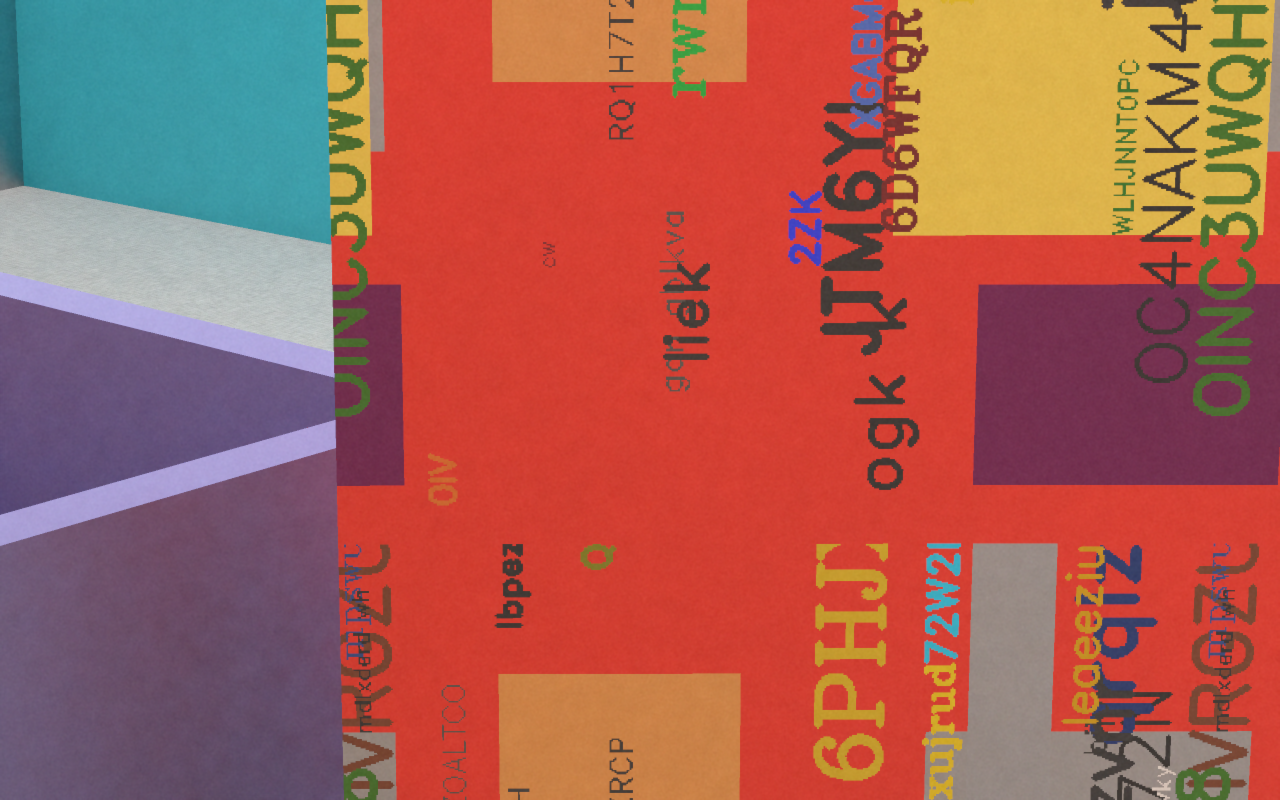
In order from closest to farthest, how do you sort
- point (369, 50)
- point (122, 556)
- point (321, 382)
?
point (369, 50) → point (122, 556) → point (321, 382)

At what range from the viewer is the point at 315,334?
4103 millimetres

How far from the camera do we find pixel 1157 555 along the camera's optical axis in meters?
0.535

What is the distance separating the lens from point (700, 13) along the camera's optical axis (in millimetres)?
512

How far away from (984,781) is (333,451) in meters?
0.136

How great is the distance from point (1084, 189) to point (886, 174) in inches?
1.17

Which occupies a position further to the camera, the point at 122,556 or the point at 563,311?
the point at 122,556

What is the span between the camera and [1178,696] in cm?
54.2

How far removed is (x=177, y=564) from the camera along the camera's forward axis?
588mm

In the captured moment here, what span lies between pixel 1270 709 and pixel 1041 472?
0.053 meters

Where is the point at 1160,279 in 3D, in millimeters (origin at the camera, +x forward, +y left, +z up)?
(524, -78, 18)

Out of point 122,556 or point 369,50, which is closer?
point 369,50

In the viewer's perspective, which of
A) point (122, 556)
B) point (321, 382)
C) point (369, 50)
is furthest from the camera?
point (321, 382)

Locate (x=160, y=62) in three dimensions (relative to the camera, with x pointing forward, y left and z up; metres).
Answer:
(4.686, 0.644, 0.453)

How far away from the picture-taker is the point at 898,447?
1.740 ft

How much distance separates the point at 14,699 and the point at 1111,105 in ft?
0.658

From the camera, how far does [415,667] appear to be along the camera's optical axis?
0.539 metres

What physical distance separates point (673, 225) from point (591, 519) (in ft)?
0.156

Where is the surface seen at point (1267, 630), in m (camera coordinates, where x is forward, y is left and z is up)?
(0.539, -0.097, -0.036)

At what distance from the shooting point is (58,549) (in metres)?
0.567

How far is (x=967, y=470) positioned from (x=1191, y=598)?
0.133 feet

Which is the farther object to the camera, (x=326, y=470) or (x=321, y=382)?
(x=321, y=382)

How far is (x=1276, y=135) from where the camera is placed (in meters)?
0.518
